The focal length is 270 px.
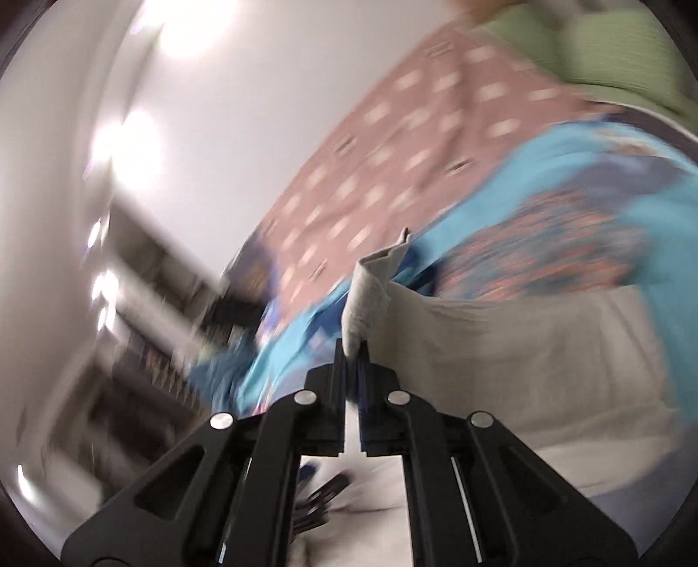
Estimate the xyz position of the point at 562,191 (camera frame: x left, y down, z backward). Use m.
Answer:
(-0.289, -0.116, -0.266)

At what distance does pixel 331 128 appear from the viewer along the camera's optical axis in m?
1.144

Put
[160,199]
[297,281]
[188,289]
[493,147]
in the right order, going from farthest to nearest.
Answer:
[188,289] > [160,199] > [297,281] > [493,147]

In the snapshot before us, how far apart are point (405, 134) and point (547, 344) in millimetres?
936

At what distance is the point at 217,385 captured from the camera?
101.6 centimetres

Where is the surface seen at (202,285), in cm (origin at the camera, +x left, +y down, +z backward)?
(240.4, 14.5, -388.4)

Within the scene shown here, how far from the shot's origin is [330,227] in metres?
1.106

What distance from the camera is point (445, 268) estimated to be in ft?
1.416

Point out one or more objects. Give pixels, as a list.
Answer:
- T-shirt (502, 349)

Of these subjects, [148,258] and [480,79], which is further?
[148,258]

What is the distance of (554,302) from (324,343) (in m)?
0.422

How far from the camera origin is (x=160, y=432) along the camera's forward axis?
10.408 feet

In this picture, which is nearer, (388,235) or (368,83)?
(388,235)

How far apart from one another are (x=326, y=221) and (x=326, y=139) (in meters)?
0.411

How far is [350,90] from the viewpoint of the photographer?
1.022m

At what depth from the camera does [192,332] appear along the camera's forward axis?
2.886m

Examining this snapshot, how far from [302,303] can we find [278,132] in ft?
2.884

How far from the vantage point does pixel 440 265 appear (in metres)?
0.457
